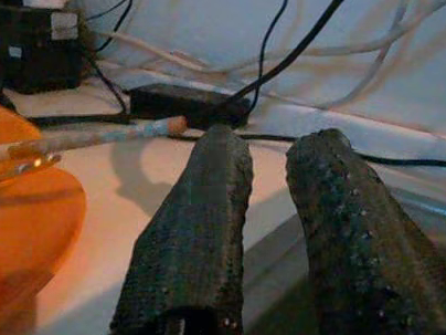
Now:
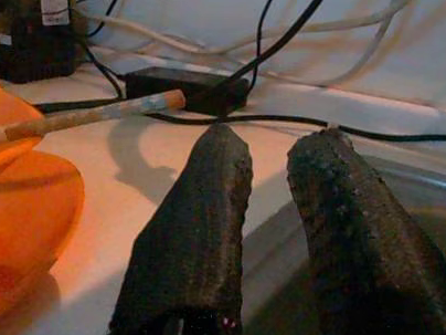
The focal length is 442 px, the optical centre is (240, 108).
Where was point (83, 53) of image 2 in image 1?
[90, 67]
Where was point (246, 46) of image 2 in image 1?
[249, 67]
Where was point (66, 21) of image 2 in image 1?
[75, 36]
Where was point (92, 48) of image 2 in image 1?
[99, 62]
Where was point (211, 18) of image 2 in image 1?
[216, 38]
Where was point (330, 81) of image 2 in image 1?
[330, 103]
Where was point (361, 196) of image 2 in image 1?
on the gripper
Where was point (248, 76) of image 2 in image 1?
[250, 96]
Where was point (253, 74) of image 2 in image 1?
[255, 94]
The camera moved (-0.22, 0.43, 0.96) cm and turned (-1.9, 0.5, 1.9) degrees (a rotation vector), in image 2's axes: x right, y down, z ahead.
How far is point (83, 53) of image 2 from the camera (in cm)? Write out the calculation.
In image 1: (90, 67)
Lens distortion: small
Without the rotation = (90, 67) rotated by (1.9, -0.5, -1.9) degrees = (84, 57)
Shift in y = 57 - 53 = 4 px, too small to triangulate
Depth: about 61.3 cm
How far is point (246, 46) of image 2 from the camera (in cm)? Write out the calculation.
In image 1: (249, 67)
Lens distortion: small
Without the rotation = (249, 67) rotated by (1.9, -0.5, -1.9) degrees = (244, 52)
Shift in y = 52 - 46 = 6 px, too small to triangulate
Depth: about 47.2 cm
